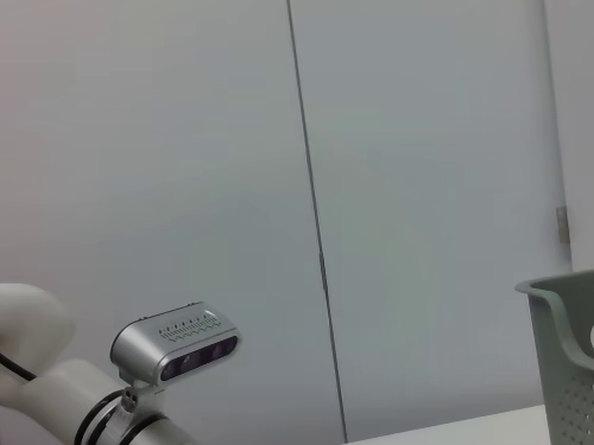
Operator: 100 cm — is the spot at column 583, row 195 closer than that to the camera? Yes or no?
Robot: Yes.
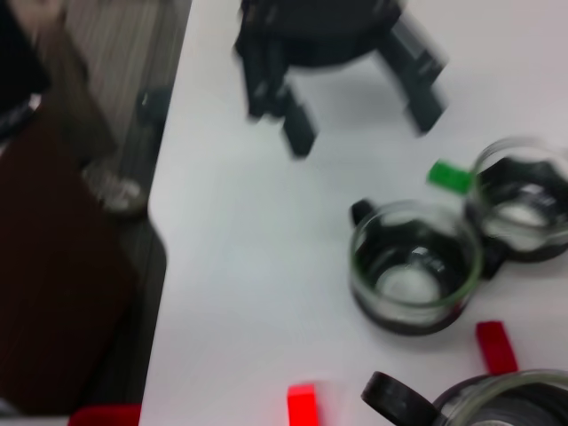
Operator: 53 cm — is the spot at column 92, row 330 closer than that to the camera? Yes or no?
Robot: No.
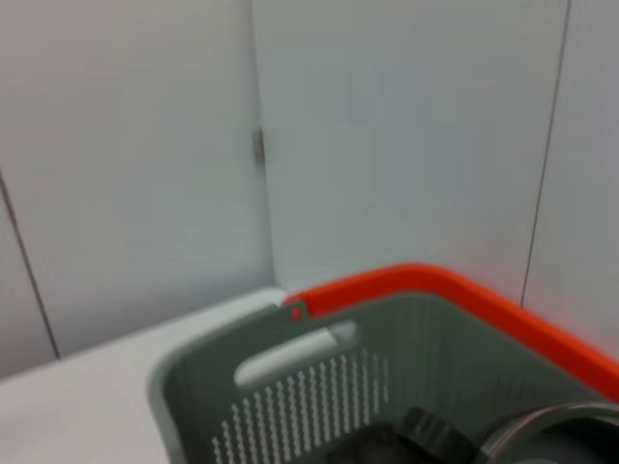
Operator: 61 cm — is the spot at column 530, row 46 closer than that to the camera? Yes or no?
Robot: Yes.
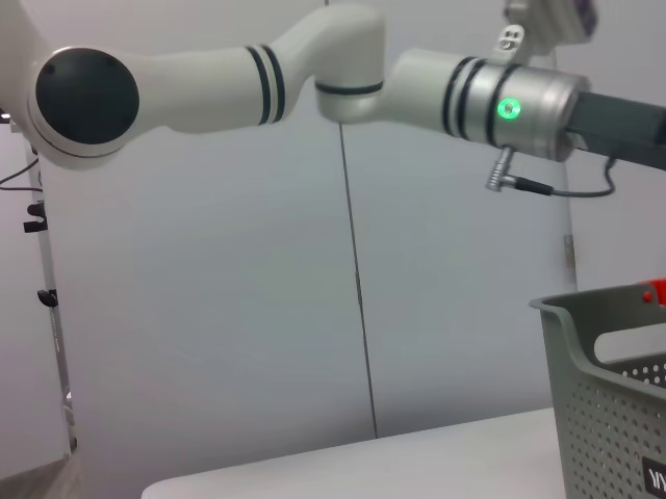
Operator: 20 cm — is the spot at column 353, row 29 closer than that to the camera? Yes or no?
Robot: No.
